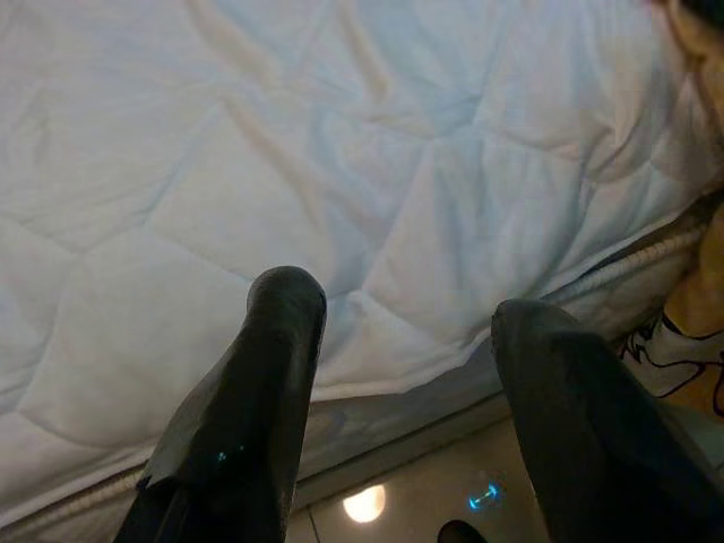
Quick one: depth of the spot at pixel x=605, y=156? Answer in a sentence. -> The spot at pixel x=605, y=156 appears at a camera distance of 0.244 metres.
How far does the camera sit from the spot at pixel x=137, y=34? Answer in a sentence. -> Relative to the camera, the spot at pixel x=137, y=34 sits at a depth of 0.288 metres.
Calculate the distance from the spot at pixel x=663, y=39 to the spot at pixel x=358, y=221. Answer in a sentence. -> The straight-line distance between the spot at pixel x=663, y=39 and the spot at pixel x=358, y=221 is 0.191 metres.
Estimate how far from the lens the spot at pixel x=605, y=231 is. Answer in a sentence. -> The picture puts the spot at pixel x=605, y=231 at a depth of 0.259 metres.
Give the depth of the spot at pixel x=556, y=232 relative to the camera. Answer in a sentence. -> The spot at pixel x=556, y=232 lies at roughly 0.244 metres from the camera.
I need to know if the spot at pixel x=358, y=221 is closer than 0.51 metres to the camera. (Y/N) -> Y
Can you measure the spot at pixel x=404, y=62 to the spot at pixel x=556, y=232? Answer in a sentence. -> The actual distance between the spot at pixel x=404, y=62 and the spot at pixel x=556, y=232 is close to 0.124 metres.
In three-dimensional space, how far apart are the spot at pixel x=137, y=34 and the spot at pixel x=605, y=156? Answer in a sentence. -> The straight-line distance between the spot at pixel x=137, y=34 and the spot at pixel x=605, y=156 is 0.289 metres.
